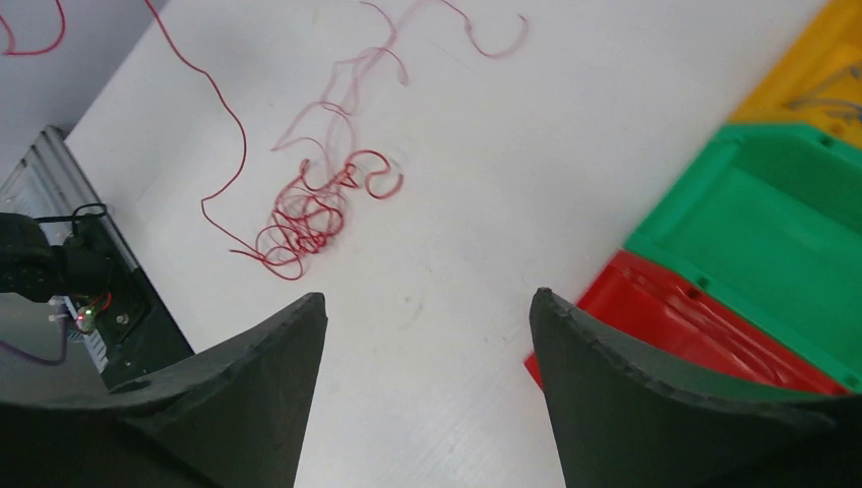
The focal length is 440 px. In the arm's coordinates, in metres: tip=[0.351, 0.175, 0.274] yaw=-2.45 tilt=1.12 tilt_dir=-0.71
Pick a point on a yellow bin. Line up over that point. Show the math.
Yellow bin: pixel (809, 92)
Where the gripper would land: (531, 326)
Error right in the image ≈ 0.211 m
Error up in the image ≈ 0.159 m
Image right, in the arm's axes = (cos(yaw), sin(yaw)) = (cos(-2.45), sin(-2.45)) = (-0.770, -0.638)
Image up, in the arm's axes = (-sin(yaw), cos(yaw)) = (0.638, -0.770)
Move = error right × image right + error up × image up = 0.211 × (-0.770, -0.638) + 0.159 × (0.638, -0.770) = (-0.061, -0.257) m
Goal = tip + move = (0.351, 0.175) + (-0.061, -0.257) = (0.290, -0.082) m
Length of the move = √((-0.061)² + (-0.257)²) = 0.264 m
Lined up already (within 0.02 m)? 0.264 ≥ 0.02, so no
